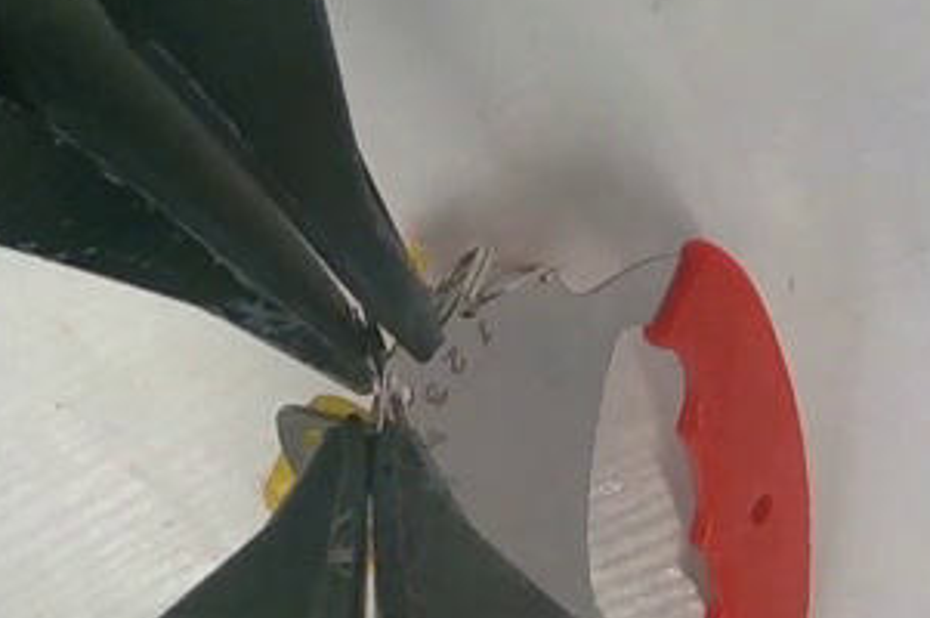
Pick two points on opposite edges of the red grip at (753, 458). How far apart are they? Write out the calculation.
Physical span ≈ 2.3 cm
Edges: (694, 471), (800, 449)
Span in the image = √((800 − 694)² + (471 − 449)²) = 108 px
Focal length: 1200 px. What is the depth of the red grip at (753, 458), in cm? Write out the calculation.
Distance from the camera = focal length × physical span / span in the image = 1200 × 2.3 / 108 = 25.6 cm
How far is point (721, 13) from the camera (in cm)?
25.2
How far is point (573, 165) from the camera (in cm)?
25.6
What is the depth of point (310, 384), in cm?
26.4
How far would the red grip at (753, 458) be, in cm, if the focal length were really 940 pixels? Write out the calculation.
Distance from the camera = focal length × physical span / span in the image = 940 × 2.3 / 108 = 20.0 cm
